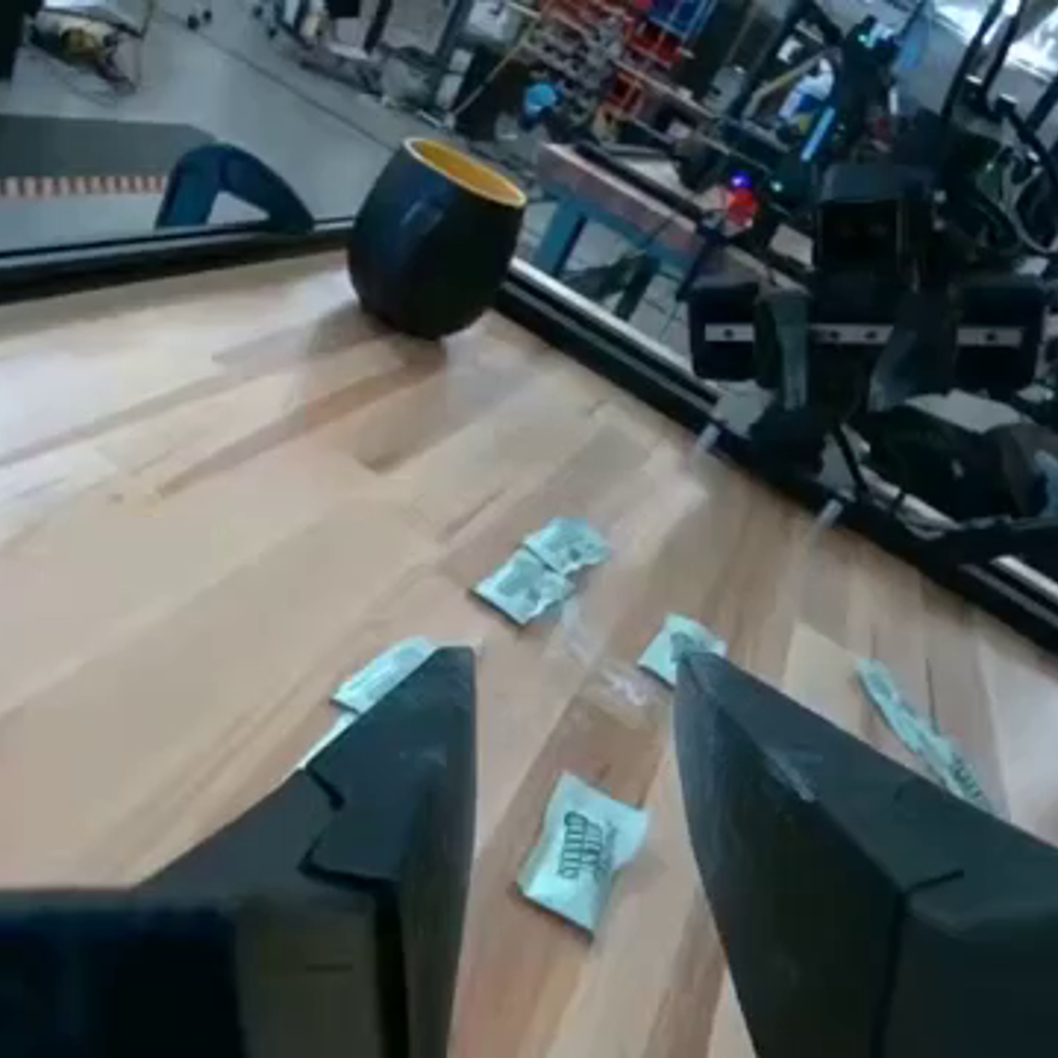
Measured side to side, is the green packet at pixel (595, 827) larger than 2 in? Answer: No.
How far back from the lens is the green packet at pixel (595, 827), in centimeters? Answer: Roughly 33.2 cm.
